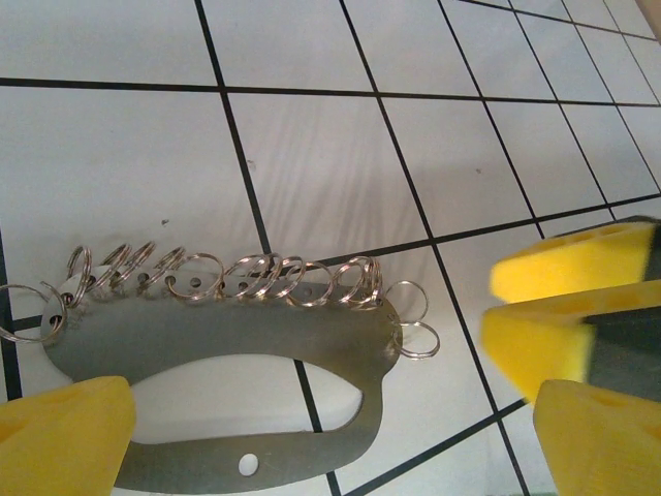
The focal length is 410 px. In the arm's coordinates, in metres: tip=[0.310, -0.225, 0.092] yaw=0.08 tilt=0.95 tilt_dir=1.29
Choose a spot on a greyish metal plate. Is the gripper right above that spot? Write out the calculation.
Greyish metal plate: at (127, 335)
Spot straight below the gripper: (240, 410)
Error right in the picture ~ -0.046 m
Error up in the picture ~ 0.026 m
Picture right, in the arm's axes = (cos(yaw), sin(yaw)) = (cos(0.08), sin(0.08)) = (0.997, 0.080)
Picture up, in the arm's axes = (-sin(yaw), cos(yaw)) = (-0.080, 0.997)
Move = error right * picture right + error up * picture up = -0.046 * (0.997, 0.080) + 0.026 * (-0.080, 0.997) = (-0.048, 0.022) m
Target = tip + move = (0.310, -0.225) + (-0.048, 0.022) = (0.262, -0.203) m
Distance to move = sqrt((-0.048)**2 + 0.022**2) = 0.053 m
Lined up (within 0.02 m)? 0.053 >= 0.02, so no
